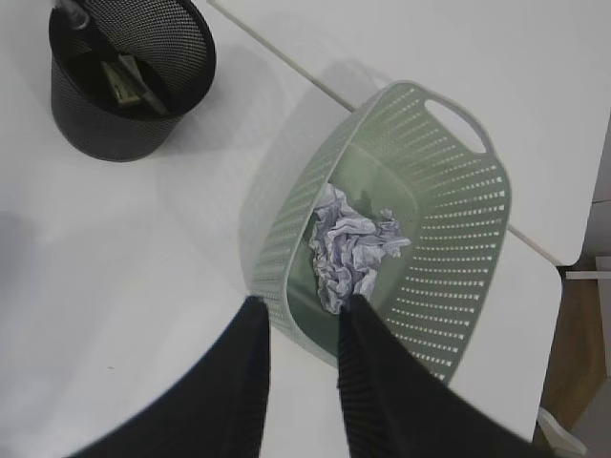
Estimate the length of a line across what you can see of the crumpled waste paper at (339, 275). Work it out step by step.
Real span: about 7.9 cm
Edges: (325, 309), (366, 218)
Span in pixels = sqrt((366 - 325)^2 + (309 - 218)^2) = 100 px
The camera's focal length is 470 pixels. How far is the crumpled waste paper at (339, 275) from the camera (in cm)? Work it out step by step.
Distance = focal length * real span / span in pixels = 470 * 7.9 / 100 = 37.1 cm
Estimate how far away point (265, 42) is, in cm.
40.3
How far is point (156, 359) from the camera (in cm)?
32.3
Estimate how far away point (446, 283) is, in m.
0.386
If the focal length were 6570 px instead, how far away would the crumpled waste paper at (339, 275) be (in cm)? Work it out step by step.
Distance = focal length * real span / span in pixels = 6570 * 7.9 / 100 = 519.0 cm
